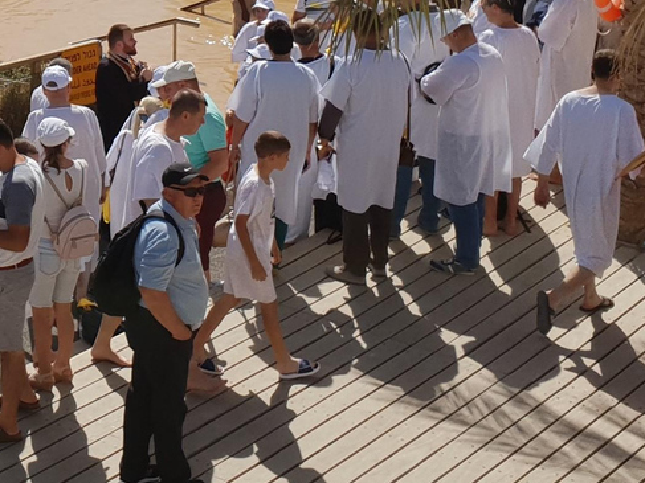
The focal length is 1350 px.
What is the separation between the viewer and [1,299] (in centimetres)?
613

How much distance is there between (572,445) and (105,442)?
2.18 metres

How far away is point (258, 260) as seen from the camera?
256 inches

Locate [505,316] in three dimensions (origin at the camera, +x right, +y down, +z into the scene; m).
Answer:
(1.02, 0.42, 7.50)

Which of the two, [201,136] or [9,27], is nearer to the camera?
[201,136]

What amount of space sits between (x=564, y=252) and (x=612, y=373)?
1447mm

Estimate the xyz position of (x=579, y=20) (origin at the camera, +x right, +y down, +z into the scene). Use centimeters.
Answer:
(168, -145, 878)

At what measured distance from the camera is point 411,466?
614cm

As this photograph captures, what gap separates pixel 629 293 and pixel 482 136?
4.05 feet

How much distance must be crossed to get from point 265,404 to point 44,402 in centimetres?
107

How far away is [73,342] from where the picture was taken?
714cm

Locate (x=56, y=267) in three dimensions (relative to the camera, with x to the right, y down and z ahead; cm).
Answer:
(-127, 13, 642)

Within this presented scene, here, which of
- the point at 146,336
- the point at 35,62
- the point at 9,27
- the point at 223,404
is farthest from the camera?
the point at 9,27

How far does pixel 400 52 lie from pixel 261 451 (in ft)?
8.65

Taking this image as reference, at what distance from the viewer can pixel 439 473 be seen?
6096 mm

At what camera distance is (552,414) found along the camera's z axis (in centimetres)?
657

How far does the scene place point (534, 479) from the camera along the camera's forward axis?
6050 mm

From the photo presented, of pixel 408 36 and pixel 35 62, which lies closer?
pixel 408 36

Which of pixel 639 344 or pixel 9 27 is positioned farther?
pixel 9 27

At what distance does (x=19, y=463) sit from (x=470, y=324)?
103 inches

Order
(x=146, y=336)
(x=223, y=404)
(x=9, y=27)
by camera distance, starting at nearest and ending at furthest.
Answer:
(x=146, y=336), (x=223, y=404), (x=9, y=27)

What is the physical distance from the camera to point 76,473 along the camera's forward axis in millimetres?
6008

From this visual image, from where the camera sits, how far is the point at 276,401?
21.7ft
